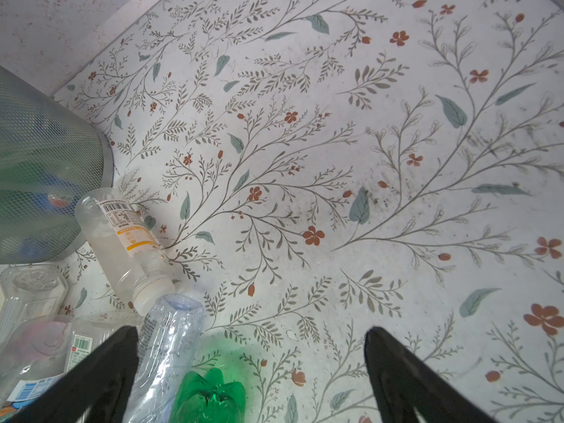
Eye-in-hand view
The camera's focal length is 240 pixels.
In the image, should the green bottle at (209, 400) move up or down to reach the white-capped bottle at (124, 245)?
Up

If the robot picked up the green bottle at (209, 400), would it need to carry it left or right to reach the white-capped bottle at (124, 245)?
Left

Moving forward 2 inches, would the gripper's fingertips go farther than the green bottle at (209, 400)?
Yes

